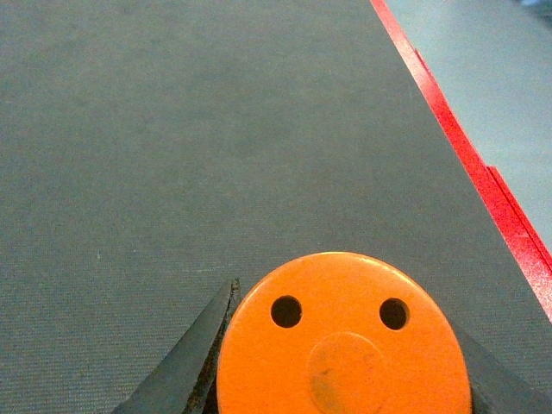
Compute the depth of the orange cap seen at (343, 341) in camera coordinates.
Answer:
Somewhere near 6.5 cm.
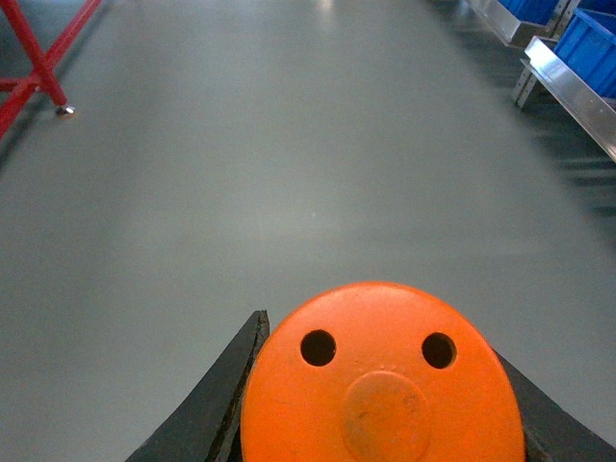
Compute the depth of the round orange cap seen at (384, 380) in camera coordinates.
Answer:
Somewhere near 6.3 cm.
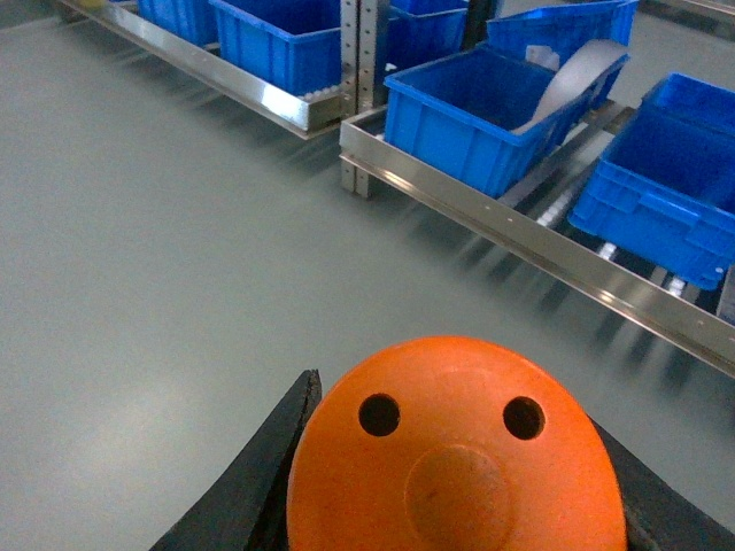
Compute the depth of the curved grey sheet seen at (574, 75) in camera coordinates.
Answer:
Somewhere near 122.2 cm.
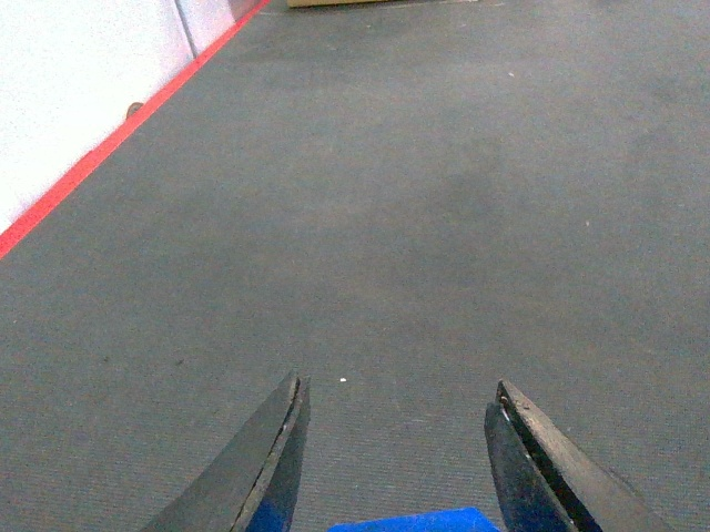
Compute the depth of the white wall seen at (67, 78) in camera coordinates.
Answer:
Somewhere near 68.6 cm.
